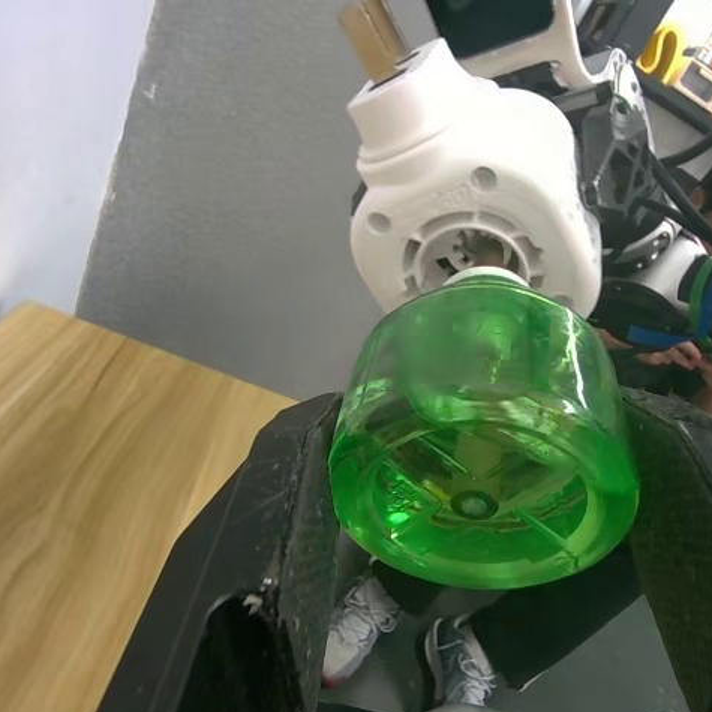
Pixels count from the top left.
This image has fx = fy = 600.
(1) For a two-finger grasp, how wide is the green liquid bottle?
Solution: Approx. 0.041 m.
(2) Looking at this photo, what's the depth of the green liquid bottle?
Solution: Approx. 0.082 m.
